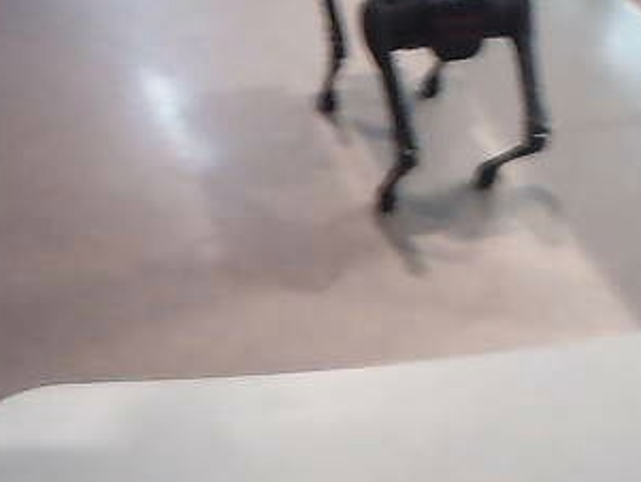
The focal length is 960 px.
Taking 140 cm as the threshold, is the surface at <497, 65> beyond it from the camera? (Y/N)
Y
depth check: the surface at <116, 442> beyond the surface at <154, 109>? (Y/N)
N
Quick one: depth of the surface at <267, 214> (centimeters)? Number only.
196.5
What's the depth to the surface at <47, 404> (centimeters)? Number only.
53.8
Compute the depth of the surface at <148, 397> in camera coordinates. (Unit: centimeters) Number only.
53.9
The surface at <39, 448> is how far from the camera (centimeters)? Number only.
51.0
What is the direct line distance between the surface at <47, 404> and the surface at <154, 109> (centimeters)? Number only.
187.4
